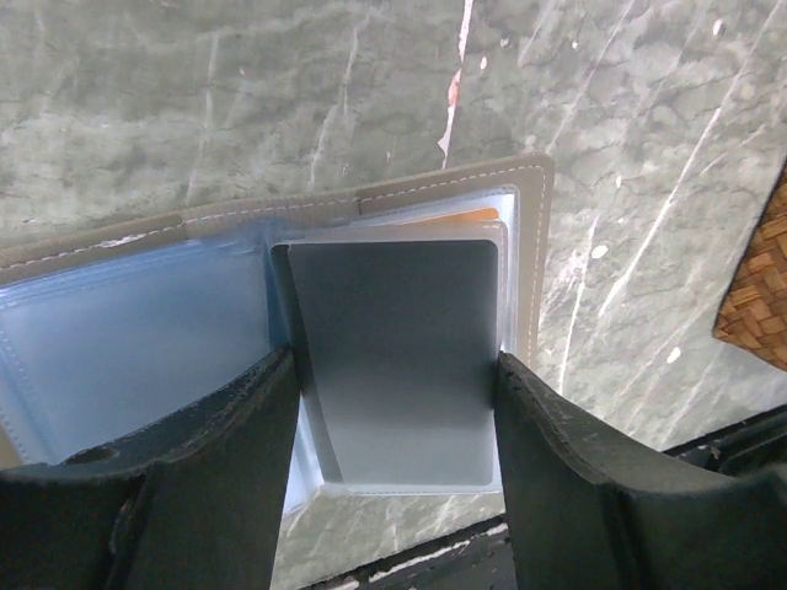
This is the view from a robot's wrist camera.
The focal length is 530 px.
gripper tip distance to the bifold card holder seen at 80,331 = 7.9 cm.
